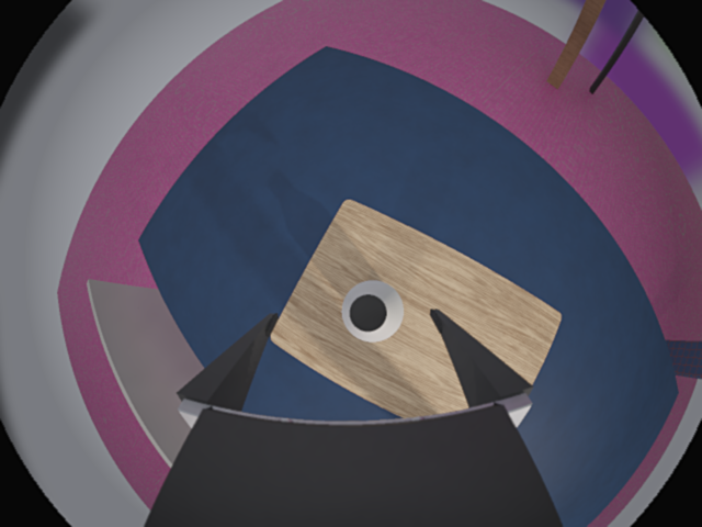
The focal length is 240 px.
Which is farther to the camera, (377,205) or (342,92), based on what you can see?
(342,92)

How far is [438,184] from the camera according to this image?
370 millimetres

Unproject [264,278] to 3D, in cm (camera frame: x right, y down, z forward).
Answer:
(-14.8, 2.5, 39.0)

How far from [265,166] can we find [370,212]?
0.237 meters

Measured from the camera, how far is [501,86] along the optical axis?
1.299 m

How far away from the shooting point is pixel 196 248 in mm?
428

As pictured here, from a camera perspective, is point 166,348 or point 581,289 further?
point 166,348

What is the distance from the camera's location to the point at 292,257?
1.274ft

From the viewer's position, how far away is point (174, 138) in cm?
176.3

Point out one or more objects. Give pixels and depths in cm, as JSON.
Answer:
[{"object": "bottle", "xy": [372, 311], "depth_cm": 18.4}]

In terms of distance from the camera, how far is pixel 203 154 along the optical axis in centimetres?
47.9

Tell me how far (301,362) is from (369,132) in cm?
43.0

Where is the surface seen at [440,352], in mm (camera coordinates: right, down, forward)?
(135, 135, 326)

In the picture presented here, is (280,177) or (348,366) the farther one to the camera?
(280,177)

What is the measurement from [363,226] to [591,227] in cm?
47.7

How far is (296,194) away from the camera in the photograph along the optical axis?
408 mm

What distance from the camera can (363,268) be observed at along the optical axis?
366mm

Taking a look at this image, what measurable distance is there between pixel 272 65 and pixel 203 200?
2279 millimetres
